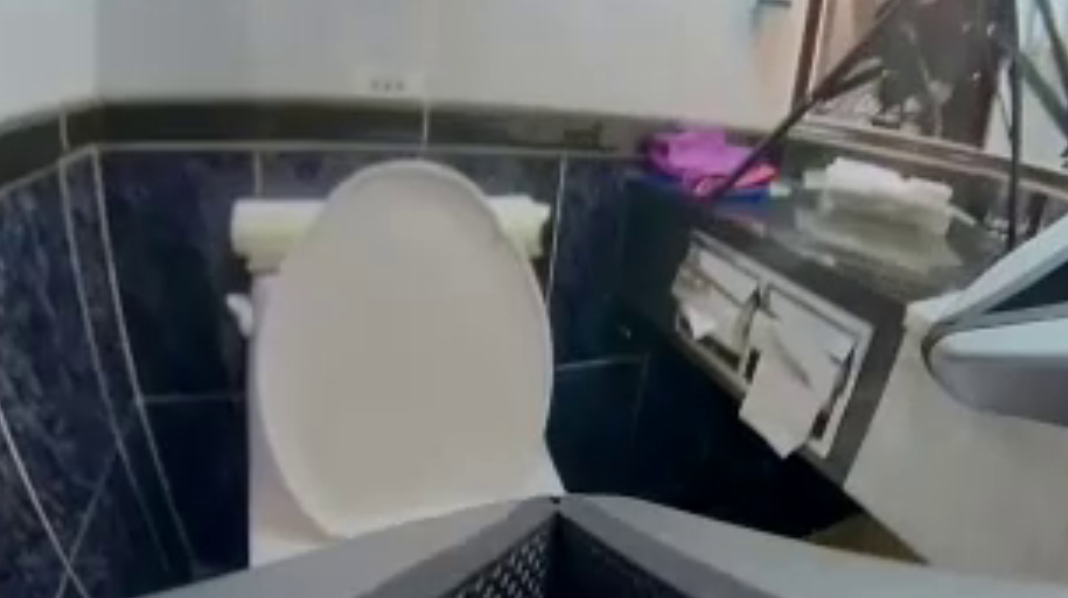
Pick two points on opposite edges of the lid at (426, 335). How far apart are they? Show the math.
Physical size ≈ 34.6 cm
Endpoints: (258, 373), (545, 309)
Size in the image = √((545 − 258)² + (373 − 309)²) = 294 px
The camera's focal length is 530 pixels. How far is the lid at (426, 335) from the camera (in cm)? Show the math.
Distance = focal length × physical size / size in the image = 530 × 34.6 / 294 = 62.4 cm
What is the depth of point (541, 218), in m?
0.79
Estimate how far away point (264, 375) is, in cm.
53.7
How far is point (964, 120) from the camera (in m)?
0.85
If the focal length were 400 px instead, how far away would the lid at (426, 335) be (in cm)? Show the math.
Distance = focal length × physical size / size in the image = 400 × 34.6 / 294 = 47.1 cm
